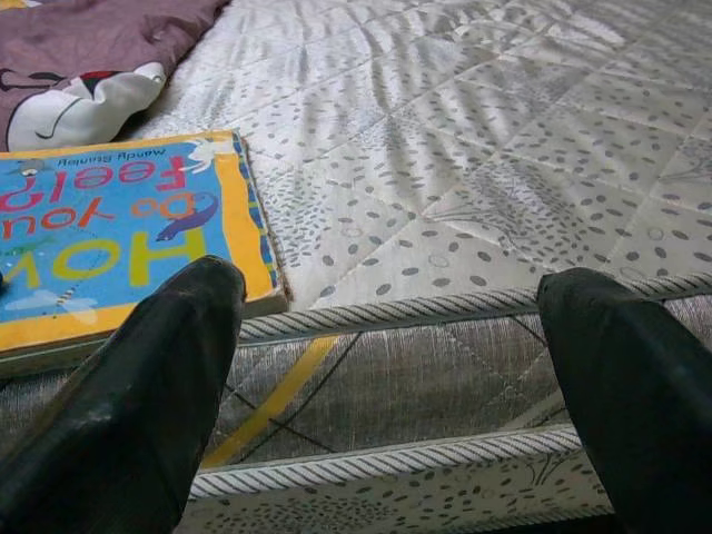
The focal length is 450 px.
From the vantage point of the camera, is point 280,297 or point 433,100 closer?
point 280,297

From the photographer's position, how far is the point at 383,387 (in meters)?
0.206

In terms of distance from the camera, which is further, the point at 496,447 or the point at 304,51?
the point at 304,51

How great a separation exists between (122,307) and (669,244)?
27.4cm

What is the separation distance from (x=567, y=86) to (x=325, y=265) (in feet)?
1.012

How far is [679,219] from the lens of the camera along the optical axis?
0.841ft

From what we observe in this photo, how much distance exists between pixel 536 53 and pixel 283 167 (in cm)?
32.6

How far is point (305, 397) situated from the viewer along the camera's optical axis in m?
0.202

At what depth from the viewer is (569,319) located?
3.42 inches

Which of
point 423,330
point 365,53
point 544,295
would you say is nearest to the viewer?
point 544,295

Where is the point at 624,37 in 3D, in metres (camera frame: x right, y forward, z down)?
(0.301, 0.506, -0.252)

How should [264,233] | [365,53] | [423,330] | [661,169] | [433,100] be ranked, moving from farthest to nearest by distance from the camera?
[365,53], [433,100], [661,169], [264,233], [423,330]

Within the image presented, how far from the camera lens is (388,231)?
253 millimetres

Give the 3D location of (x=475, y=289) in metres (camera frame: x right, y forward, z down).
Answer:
(0.058, 0.218, 0.013)

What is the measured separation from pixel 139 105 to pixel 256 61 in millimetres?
156

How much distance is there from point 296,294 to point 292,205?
0.075 meters

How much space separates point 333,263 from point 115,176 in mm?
160

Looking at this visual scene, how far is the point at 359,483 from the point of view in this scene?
0.229 m

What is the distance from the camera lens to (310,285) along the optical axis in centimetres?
22.5

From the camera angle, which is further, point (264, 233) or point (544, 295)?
point (264, 233)

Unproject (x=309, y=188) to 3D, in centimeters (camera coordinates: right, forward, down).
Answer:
(-2.9, 28.9, -4.7)

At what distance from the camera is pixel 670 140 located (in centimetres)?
32.5

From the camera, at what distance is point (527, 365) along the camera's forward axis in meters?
0.208
